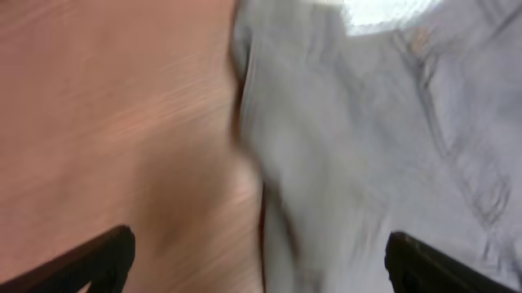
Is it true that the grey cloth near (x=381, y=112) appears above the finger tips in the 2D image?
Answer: Yes.
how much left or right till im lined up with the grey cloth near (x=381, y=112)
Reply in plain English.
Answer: The side-to-side move that centers the gripper on the grey cloth is 118mm to the right.
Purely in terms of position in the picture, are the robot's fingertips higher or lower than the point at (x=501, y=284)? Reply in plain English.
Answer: In the picture, the robot's fingertips appear higher than the point at (x=501, y=284).
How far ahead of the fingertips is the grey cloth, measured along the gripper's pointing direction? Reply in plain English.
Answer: Depth-wise, along the approach, the grey cloth lies in front of the fingers by 178mm.
